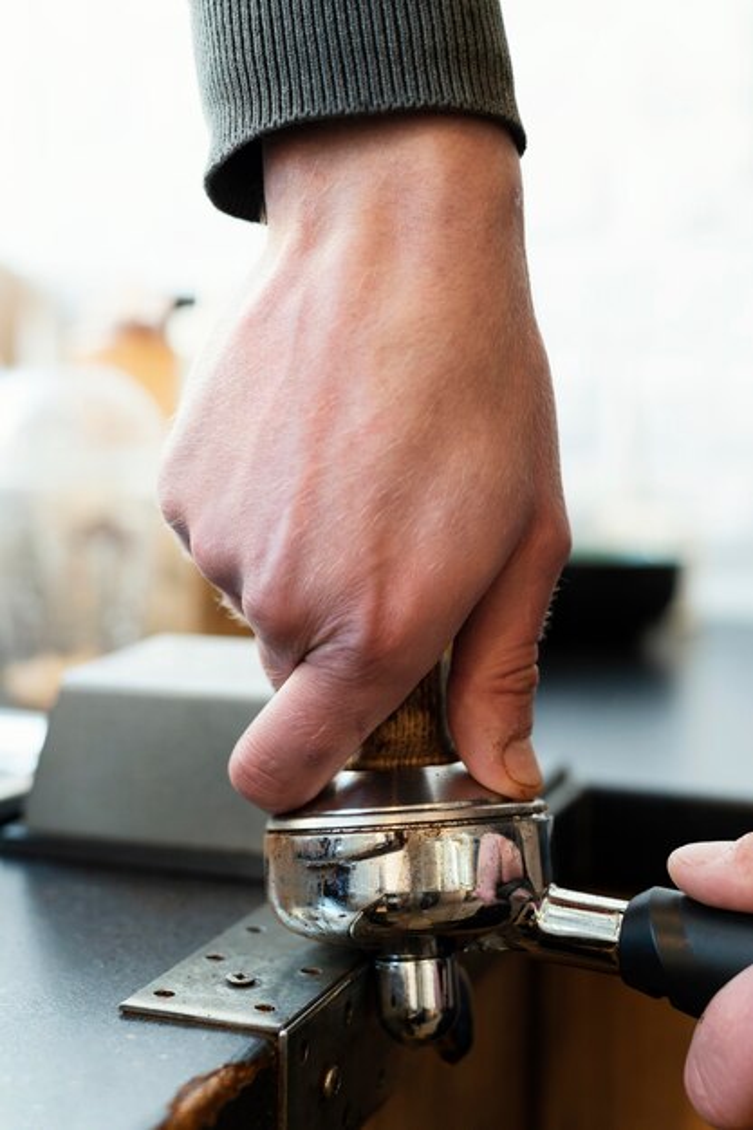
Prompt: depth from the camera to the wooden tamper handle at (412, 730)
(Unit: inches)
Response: 21 inches

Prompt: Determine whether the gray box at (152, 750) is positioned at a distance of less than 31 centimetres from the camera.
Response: no

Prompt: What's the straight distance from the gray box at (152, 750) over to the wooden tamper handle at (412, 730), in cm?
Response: 16 centimetres

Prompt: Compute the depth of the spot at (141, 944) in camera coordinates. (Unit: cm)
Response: 59 centimetres

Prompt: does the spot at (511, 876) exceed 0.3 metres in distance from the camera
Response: yes

